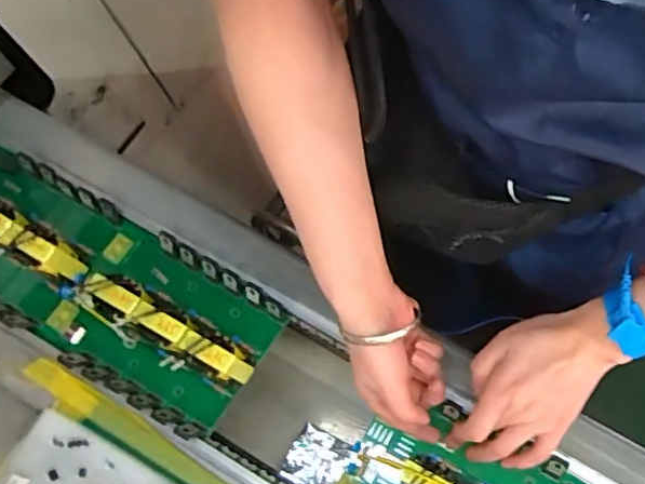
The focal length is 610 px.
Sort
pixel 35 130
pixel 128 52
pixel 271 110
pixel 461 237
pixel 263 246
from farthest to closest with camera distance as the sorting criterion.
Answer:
pixel 128 52 > pixel 35 130 > pixel 263 246 > pixel 461 237 > pixel 271 110

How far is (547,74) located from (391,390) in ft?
0.787

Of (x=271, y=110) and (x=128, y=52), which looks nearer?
(x=271, y=110)

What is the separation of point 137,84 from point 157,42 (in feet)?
0.184

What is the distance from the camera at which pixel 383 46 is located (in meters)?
0.479

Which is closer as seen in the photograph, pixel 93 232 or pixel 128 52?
pixel 93 232

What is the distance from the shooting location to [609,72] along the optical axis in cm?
25.2

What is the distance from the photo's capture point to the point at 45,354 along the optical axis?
0.568 m

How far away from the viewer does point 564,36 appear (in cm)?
24.4

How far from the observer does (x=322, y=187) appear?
0.407 meters

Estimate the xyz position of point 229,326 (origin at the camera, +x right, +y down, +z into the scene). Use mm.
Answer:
(-75, 76, 555)

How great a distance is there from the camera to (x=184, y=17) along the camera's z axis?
845mm

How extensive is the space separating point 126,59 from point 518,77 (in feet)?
2.106

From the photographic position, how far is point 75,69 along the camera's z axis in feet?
2.528

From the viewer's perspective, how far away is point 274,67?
0.390m

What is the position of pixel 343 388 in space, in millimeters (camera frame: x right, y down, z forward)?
(24, 150, 620)

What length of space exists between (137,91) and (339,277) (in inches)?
20.95

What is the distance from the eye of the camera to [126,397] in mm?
521

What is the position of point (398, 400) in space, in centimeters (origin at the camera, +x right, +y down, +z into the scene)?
(5.4, 11.1, 41.8)

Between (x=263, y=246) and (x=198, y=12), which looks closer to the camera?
(x=263, y=246)

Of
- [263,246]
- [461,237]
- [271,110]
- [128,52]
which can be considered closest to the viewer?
[271,110]

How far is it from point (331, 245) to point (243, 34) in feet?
0.435

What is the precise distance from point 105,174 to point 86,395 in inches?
8.12
